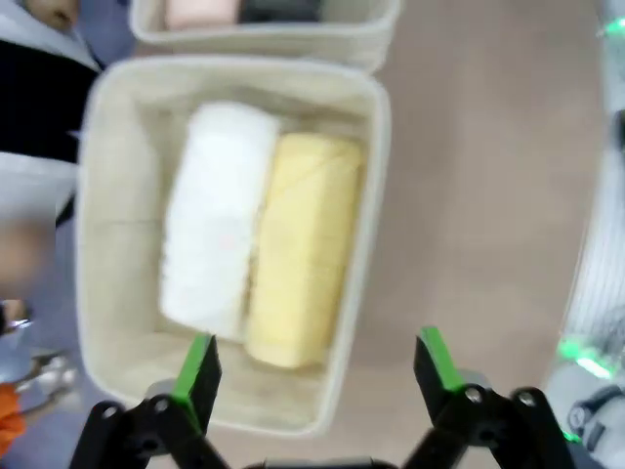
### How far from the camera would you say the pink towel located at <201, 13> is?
25.3 cm

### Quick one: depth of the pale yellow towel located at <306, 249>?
29.9 cm

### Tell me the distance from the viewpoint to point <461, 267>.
37.2 cm

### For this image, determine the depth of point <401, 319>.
38.4 cm

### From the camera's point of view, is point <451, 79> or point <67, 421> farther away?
point <67, 421>

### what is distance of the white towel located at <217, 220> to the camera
30.0 cm

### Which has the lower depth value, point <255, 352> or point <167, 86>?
point <167, 86>

